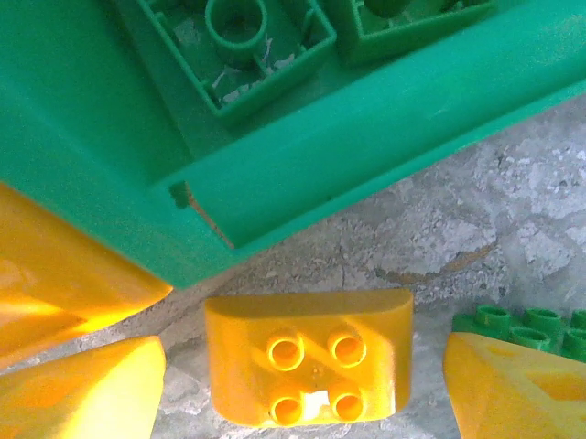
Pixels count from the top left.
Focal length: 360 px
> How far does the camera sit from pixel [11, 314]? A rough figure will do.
0.07 m
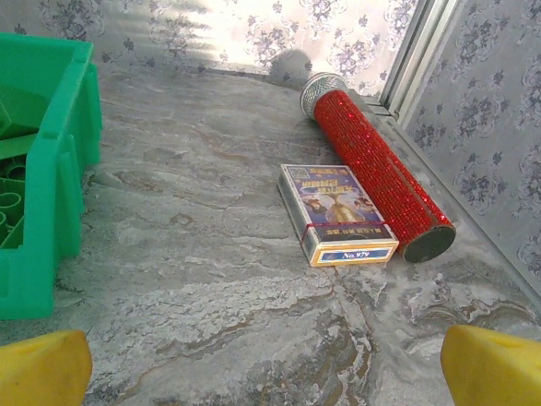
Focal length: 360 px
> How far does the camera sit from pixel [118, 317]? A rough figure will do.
0.18 m
